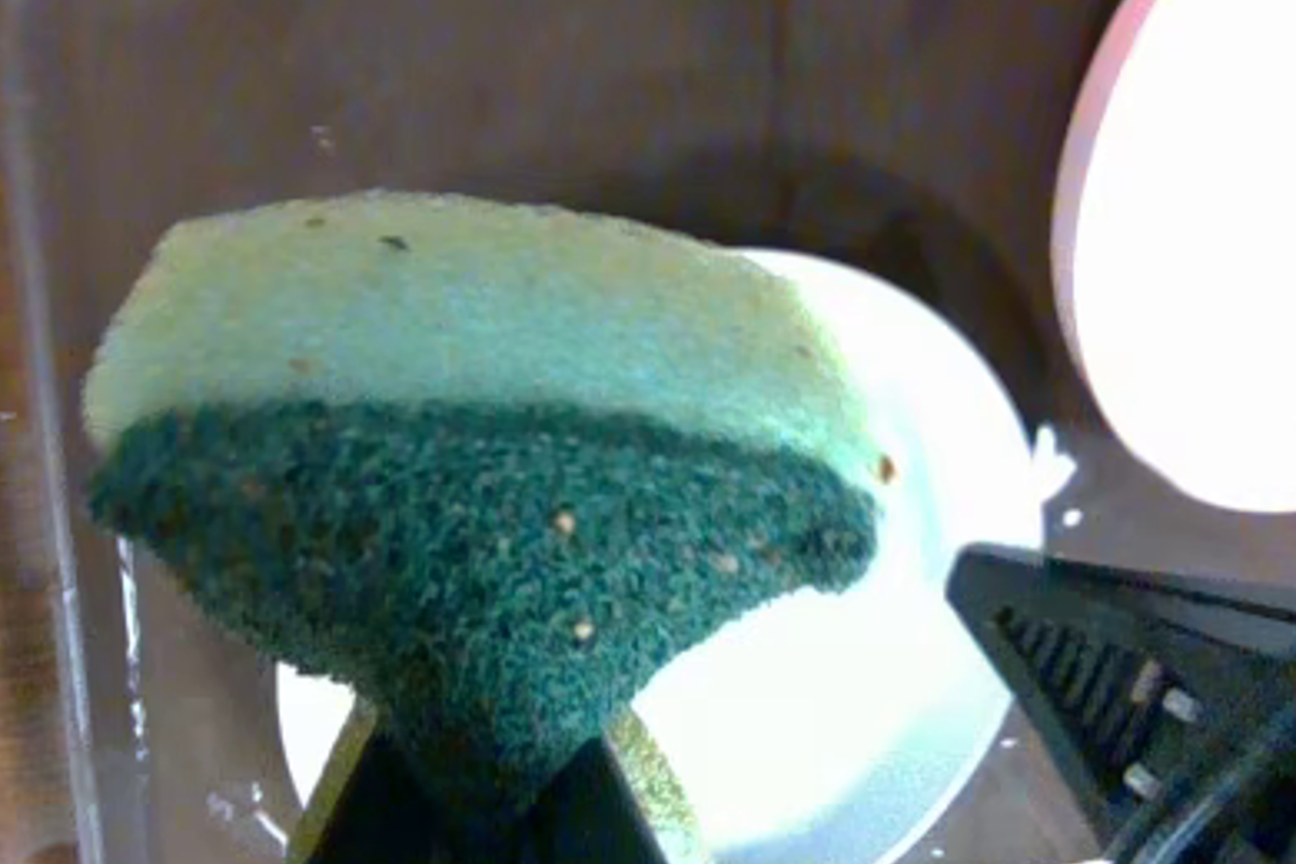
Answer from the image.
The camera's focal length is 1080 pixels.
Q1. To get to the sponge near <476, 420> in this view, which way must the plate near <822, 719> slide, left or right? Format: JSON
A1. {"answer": "left"}

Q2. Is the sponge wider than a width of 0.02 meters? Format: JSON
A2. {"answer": true}

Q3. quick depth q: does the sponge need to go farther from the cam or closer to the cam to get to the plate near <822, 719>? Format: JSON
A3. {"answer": "farther"}

